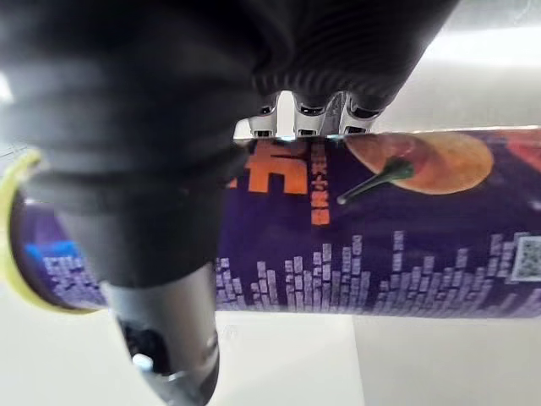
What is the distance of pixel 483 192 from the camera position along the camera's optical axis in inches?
3.03

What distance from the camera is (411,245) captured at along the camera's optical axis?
0.251 feet

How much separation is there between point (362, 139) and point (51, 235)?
0.367 feet

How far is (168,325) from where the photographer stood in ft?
0.197

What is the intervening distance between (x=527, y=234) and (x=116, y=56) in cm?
10.7

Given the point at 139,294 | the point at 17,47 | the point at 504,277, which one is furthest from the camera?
the point at 504,277

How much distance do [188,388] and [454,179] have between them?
100 mm

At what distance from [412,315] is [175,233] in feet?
0.281

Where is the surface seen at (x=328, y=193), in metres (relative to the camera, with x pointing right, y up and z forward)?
(0.021, 0.006, 0.083)

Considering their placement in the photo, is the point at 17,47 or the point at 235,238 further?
the point at 235,238

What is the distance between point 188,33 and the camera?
3.7 centimetres

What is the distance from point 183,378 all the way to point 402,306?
0.071 m

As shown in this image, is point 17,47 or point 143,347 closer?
point 17,47

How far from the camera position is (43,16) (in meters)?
0.032

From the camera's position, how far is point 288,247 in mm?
80

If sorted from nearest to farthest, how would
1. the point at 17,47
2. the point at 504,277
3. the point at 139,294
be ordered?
1. the point at 17,47
2. the point at 139,294
3. the point at 504,277

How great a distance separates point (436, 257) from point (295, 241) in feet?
0.138

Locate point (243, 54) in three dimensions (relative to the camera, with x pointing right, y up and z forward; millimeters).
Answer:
(-4, 28, 45)

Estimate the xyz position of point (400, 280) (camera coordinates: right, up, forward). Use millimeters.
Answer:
(43, -21, 80)

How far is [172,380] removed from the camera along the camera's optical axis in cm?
6.7

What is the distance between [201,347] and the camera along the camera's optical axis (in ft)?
0.220

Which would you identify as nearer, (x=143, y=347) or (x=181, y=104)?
(x=181, y=104)

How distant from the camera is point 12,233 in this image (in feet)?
0.278
